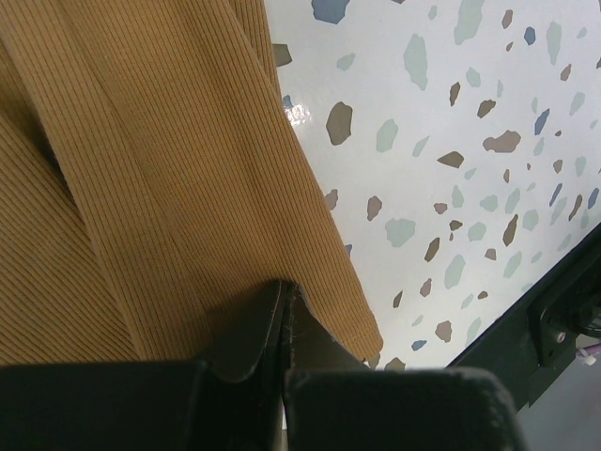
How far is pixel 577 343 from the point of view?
31.0 cm

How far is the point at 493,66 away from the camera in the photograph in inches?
6.85

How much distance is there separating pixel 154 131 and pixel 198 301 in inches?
2.27

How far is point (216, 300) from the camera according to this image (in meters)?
0.13

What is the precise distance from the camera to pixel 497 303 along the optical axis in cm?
24.4

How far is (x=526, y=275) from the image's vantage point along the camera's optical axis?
25.3 centimetres

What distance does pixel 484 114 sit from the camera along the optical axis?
7.13 inches

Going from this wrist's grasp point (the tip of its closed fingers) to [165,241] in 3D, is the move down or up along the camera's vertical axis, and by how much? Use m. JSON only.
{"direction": "up", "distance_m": 0.020}

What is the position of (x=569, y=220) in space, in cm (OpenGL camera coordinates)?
(18.8, 0.6, -25.9)

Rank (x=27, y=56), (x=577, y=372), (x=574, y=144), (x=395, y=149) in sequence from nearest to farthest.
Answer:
1. (x=27, y=56)
2. (x=395, y=149)
3. (x=574, y=144)
4. (x=577, y=372)

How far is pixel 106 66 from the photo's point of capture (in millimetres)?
103

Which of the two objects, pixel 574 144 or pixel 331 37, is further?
pixel 574 144

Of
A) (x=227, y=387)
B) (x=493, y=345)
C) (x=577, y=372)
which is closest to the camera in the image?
(x=227, y=387)

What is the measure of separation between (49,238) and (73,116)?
0.04m

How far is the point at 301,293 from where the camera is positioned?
0.13 metres

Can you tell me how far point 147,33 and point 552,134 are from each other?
0.22 metres

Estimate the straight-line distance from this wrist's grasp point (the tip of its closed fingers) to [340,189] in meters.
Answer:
0.05

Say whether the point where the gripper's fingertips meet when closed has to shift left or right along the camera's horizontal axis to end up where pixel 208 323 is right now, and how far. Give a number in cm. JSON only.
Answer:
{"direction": "left", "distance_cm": 2.6}

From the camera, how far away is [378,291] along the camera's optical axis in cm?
18.4

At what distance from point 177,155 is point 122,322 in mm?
60

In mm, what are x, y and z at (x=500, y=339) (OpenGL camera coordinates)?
(137, -79, -257)

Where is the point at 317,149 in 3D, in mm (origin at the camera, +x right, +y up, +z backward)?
(4, 30, -142)

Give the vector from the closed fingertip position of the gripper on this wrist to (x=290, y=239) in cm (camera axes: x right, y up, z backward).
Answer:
(0.2, 2.1, 1.4)

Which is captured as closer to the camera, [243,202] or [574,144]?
[243,202]

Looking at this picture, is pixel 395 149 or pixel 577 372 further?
pixel 577 372

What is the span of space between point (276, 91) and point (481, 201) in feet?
0.45

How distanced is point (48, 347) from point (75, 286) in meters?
0.02
